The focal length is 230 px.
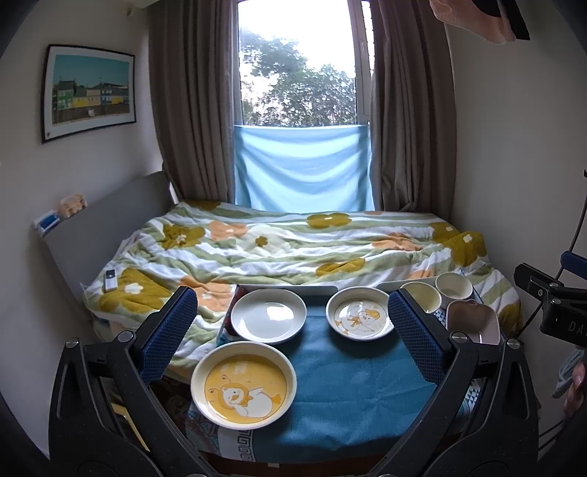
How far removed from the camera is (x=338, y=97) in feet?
4.760

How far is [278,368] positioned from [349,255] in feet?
2.399

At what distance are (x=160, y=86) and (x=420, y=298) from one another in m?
1.879

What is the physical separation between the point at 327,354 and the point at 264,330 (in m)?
0.157

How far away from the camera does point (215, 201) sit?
1.623m

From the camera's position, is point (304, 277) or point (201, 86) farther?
point (201, 86)

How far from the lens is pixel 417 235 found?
116.1 cm

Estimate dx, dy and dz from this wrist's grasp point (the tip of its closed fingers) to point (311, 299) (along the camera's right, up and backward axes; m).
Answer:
(0.045, -0.162, -0.439)

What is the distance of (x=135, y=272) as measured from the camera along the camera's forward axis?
30.88 inches

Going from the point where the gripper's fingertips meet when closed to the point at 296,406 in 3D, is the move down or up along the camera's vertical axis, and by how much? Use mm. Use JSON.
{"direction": "down", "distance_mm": 292}

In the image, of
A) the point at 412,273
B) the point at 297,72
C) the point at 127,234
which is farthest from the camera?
the point at 297,72

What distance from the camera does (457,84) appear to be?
1.046 m

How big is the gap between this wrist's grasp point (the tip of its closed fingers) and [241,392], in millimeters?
365

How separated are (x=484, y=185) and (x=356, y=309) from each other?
1.206 metres

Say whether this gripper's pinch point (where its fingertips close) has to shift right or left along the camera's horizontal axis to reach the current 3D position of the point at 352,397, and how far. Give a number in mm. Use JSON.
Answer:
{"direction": "right", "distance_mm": 106}

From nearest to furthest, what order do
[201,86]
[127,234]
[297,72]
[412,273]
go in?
[412,273] < [127,234] < [201,86] < [297,72]

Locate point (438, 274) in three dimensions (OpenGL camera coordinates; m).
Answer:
(0.642, -0.221, -0.842)

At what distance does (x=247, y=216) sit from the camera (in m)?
1.539

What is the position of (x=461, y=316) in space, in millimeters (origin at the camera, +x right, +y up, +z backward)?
(407, -223, -404)

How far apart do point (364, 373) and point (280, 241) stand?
0.875 meters

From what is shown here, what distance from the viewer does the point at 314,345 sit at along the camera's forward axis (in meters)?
0.439

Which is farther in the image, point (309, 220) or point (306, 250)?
point (309, 220)

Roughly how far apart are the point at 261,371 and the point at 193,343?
1.181ft

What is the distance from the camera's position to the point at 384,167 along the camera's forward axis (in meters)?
1.503

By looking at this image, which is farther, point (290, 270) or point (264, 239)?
point (264, 239)

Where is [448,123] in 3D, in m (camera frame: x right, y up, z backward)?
(1.088, 0.713, -1.200)

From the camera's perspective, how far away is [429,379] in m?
0.062
